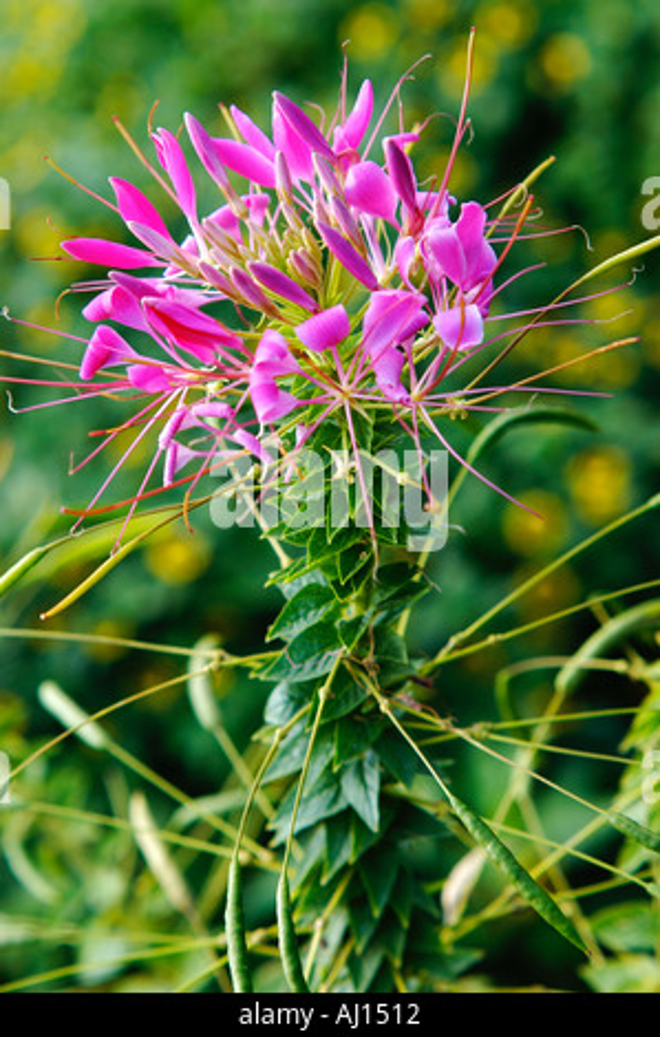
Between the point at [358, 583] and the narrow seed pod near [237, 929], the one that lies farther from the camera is the point at [358, 583].
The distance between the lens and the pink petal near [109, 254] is 373 mm.
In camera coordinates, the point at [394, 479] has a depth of 382 mm.
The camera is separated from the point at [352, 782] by 396 mm.
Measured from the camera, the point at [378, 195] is 348 mm away.
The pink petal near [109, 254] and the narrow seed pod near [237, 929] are 191 mm apart.
